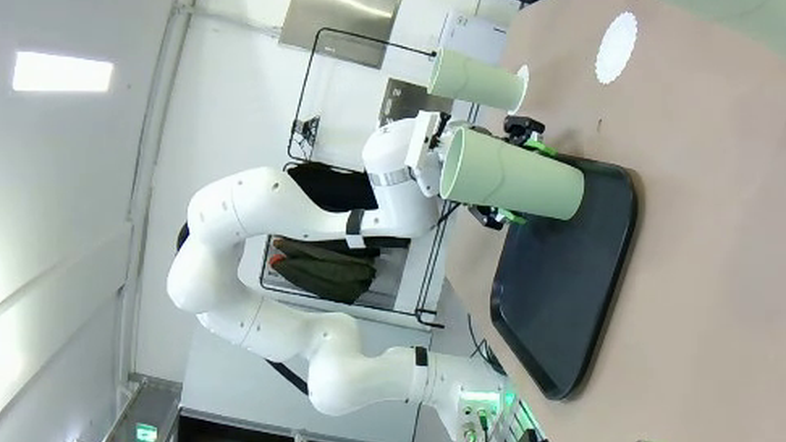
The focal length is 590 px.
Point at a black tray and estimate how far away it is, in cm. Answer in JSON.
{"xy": [560, 267], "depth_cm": 70.3}
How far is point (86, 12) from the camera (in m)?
2.470
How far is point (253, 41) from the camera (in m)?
3.953
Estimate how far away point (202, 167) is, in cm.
414.8
